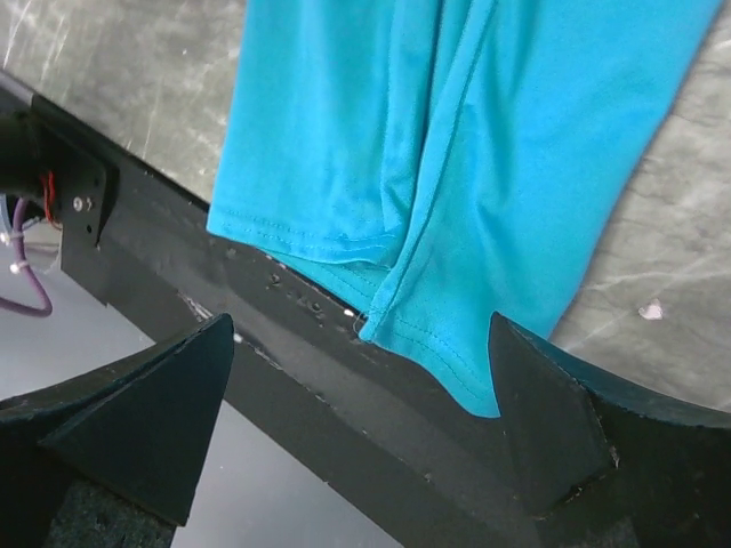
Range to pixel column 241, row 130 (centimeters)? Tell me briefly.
The camera is separated from pixel column 241, row 130 by 25.6 cm.
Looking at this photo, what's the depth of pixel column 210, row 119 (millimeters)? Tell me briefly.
The distance between the lens and pixel column 210, row 119 is 280 mm.
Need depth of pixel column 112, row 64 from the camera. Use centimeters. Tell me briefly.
The camera sees pixel column 112, row 64 at a depth of 31.3 cm.
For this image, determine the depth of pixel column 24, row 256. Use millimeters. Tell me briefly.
From the lens, pixel column 24, row 256 is about 415 mm away.
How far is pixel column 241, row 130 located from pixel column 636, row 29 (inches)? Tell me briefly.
Pixel column 241, row 130 and pixel column 636, row 29 are 7.7 in apart.
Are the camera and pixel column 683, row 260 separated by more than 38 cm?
no
